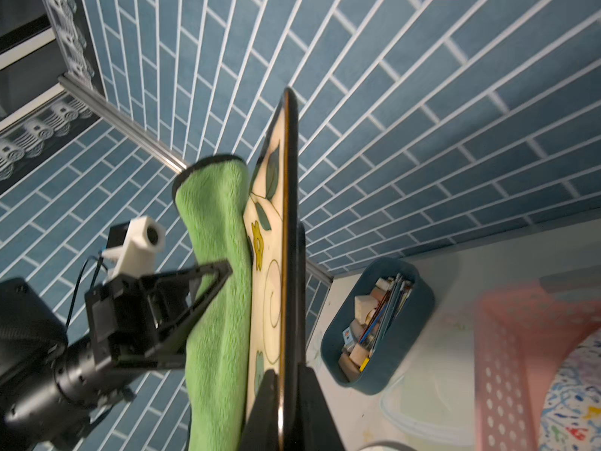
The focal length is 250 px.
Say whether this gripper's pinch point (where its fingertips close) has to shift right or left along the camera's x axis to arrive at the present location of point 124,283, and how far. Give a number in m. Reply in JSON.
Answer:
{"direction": "left", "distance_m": 0.135}

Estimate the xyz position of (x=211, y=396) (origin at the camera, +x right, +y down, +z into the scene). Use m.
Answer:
(-0.065, 0.115, 0.175)

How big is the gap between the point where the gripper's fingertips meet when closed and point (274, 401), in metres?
0.02

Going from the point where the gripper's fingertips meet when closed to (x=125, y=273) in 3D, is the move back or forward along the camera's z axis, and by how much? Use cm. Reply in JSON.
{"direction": "forward", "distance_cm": 10.3}

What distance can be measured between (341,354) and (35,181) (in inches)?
31.47

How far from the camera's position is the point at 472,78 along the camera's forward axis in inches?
13.11

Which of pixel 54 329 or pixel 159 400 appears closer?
pixel 54 329

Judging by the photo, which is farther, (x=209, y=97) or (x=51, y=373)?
(x=209, y=97)

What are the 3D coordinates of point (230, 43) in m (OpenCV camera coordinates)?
(-0.118, -0.279, 0.417)

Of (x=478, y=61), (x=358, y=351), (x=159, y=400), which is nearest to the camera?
(x=478, y=61)

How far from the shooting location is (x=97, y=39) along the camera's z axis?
20.29 inches

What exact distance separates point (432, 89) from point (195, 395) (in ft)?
1.38

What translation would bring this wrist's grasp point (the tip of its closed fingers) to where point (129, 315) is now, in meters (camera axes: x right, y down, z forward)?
(-0.127, 0.012, 0.092)

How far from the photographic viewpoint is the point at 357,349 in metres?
0.50

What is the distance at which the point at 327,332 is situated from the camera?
56.9 cm

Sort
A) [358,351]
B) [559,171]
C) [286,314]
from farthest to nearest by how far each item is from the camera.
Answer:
[358,351] > [559,171] > [286,314]

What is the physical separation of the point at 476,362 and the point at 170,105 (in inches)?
27.77

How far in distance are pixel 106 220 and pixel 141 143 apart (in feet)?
0.73

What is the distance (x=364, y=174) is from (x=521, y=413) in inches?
14.80

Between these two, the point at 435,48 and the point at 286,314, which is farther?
the point at 435,48

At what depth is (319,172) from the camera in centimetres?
54.7

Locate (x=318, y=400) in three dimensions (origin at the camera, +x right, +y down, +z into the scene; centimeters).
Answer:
(0.5, 4.8, 7.3)

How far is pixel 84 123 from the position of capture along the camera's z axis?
0.64 meters

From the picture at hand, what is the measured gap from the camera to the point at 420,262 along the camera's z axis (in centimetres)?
57.7

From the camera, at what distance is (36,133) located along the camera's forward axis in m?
0.58

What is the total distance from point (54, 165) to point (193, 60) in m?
0.45

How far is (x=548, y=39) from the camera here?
0.28m
